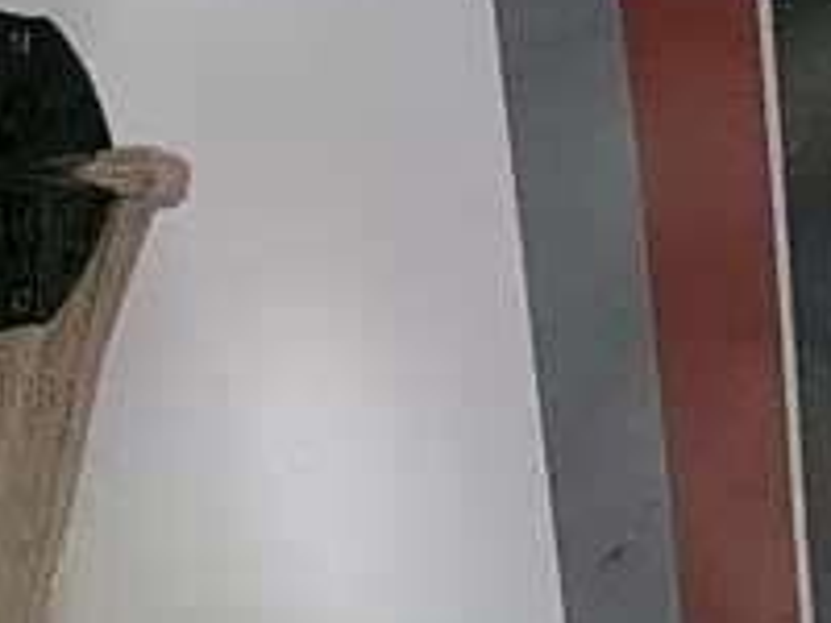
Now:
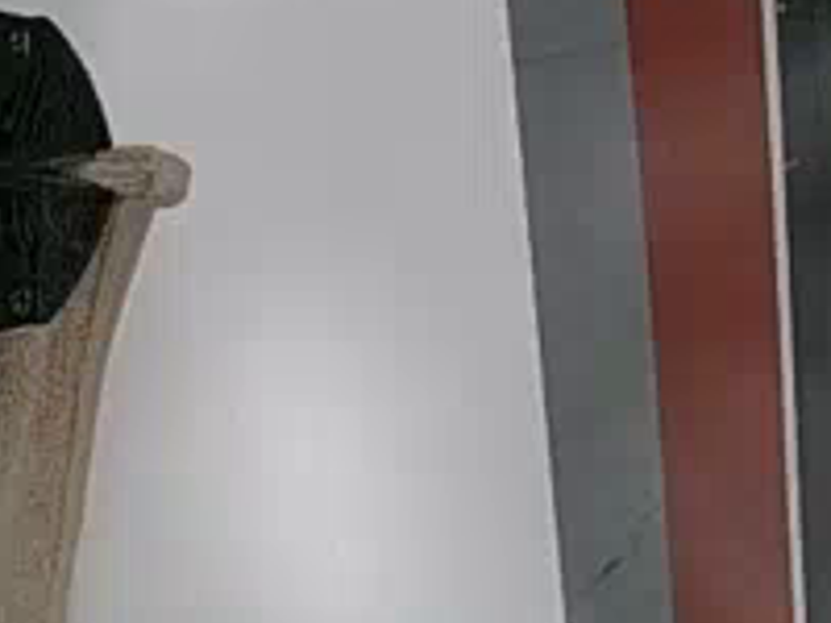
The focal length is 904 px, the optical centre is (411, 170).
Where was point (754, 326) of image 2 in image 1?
[754, 312]
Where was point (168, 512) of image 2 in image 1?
[145, 487]
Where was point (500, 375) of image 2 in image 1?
[488, 350]
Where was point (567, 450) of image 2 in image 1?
[568, 439]
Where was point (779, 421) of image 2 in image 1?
[781, 407]
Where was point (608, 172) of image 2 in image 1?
[604, 159]
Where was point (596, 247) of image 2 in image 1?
[593, 235]
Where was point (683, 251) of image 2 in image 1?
[681, 238]
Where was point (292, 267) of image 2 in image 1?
[270, 238]
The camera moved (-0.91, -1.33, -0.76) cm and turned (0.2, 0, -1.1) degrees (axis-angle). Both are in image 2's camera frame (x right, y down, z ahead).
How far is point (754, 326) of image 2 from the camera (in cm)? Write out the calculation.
Match in image 1: (754, 312)
Lens distortion: small
With the camera's turn undone = (754, 312) rotated by (-0.2, 0, 1.1) degrees = (751, 322)
Disparity in y = 322 − 326 = -4 px, too small to triangulate
Estimated depth ≈ 280.7 cm
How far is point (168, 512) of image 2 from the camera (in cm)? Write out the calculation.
Match in image 1: (145, 487)
Lens distortion: small
With the camera's turn undone = (145, 487) rotated by (-0.2, 0, 1.1) degrees = (139, 485)
Disparity in x = 139 − 168 = -29 px
Pixels from centre = 139 − 411 = -272 px
Depth = (focal length × move right − pixels from centre × move ahead) / disparity = (904 × (-0.91) − (-272) × (-0.76)) / (-29) = (-822.64 − 206.72) / (-29) = -1029.36 / (-29) = 35.5 cm
